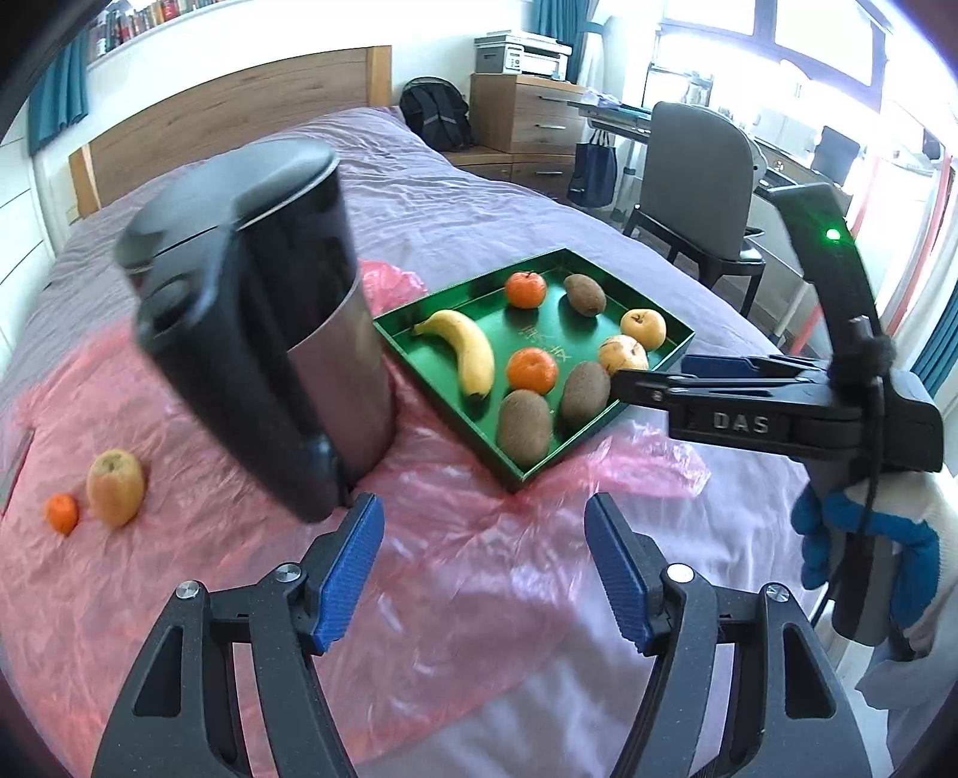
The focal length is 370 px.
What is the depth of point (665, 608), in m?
0.067
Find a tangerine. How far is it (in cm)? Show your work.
Pixel: (530, 368)
Edges: (506, 365), (557, 375)
Size in the image = √((557 - 506)² + (375 - 365)²) = 52 px
True size ≈ 4.6 cm
Distance = focal length × true size / size in the image = 370 × 4.6 / 52 = 32.7 cm
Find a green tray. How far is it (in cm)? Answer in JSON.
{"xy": [573, 339], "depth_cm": 39.6}
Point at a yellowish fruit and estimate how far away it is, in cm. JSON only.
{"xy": [643, 325], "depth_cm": 36.5}
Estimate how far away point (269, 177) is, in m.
0.116
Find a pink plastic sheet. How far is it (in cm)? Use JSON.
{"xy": [467, 603], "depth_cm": 20.4}
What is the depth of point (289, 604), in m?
0.066
